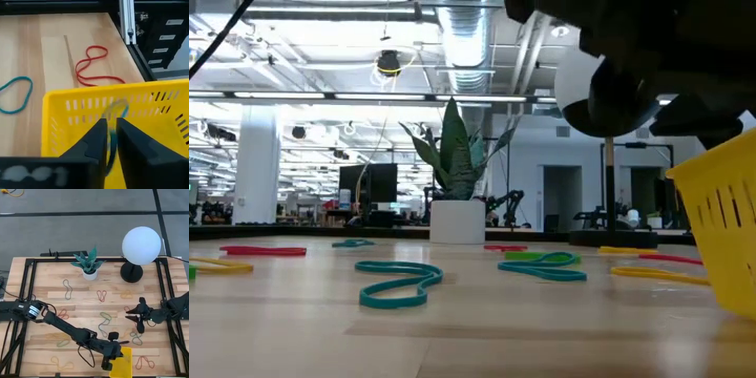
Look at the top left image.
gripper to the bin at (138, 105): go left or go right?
From the hand's current position, the bin at (138, 105) is to the right.
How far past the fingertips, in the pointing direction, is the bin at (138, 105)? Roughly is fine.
The fingertips would draw level with the bin at (138, 105) after a forward move of 7 cm.
